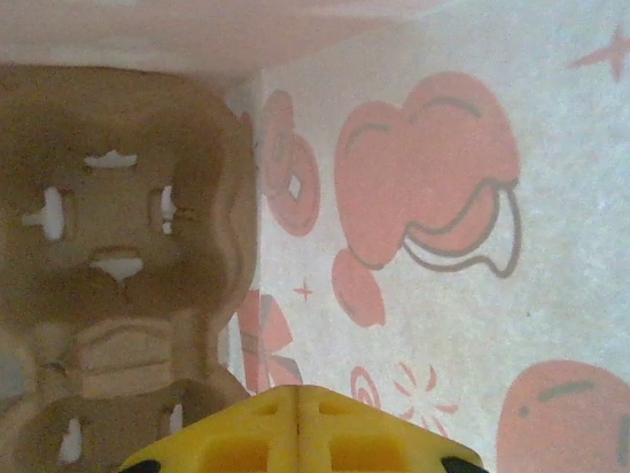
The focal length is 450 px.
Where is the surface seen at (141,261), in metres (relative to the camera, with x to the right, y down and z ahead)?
(-0.044, 0.006, 0.111)

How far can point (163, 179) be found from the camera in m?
0.114

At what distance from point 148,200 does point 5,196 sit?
31 mm

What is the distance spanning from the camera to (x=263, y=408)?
0.079 m

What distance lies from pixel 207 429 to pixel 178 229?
0.189 ft

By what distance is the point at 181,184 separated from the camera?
114mm

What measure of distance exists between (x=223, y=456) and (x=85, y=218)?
67 millimetres

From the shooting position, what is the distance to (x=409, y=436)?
6.9 cm

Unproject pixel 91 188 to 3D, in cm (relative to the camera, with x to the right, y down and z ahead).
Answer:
(-5.4, -1.2, 10.7)

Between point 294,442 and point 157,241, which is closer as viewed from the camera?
point 294,442

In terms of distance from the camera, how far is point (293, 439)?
0.223 feet

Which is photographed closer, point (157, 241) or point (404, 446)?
point (404, 446)

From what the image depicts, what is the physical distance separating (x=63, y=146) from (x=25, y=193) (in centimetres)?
1.4

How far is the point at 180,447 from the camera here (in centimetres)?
6.5

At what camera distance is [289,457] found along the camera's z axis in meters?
0.063

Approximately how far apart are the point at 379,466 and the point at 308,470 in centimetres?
1.7

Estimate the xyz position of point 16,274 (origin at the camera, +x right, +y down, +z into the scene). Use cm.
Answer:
(-6.7, 0.9, 9.7)

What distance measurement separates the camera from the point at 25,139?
96 millimetres

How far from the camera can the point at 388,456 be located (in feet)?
0.229
